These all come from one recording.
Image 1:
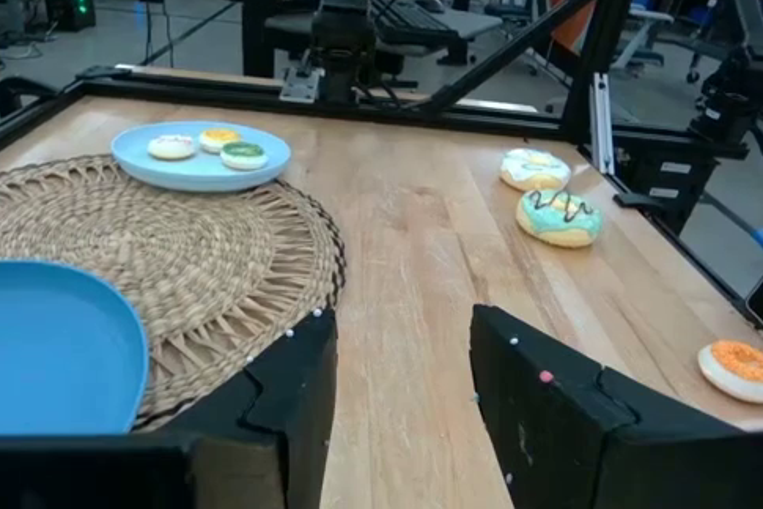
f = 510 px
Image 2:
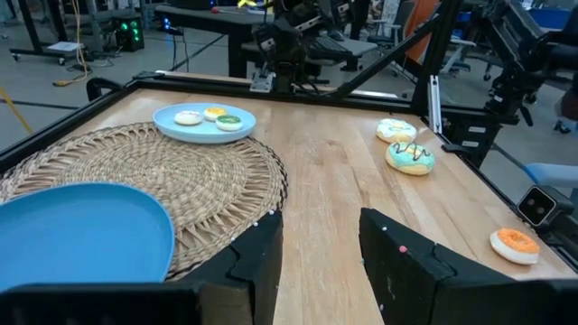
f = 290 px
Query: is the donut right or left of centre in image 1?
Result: Right
